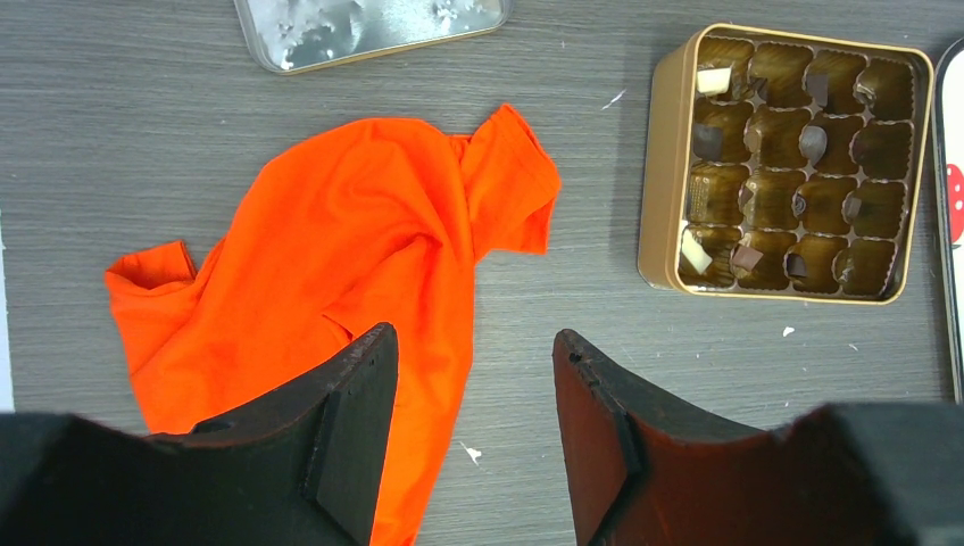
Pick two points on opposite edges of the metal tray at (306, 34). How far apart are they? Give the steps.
Physical size: about 15.2 cm
Edges: (244, 36), (465, 36)
Apparent size = 465 - 244 = 221 px
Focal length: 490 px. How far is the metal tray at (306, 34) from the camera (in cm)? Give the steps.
Distance = focal length * physical size / apparent size = 490 * 15.2 / 221 = 33.7 cm
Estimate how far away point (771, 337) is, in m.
0.407
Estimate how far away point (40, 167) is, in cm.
32.7
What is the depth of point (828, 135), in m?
0.357
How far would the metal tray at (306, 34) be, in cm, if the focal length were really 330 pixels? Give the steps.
Distance = focal length * physical size / apparent size = 330 * 15.2 / 221 = 22.7 cm
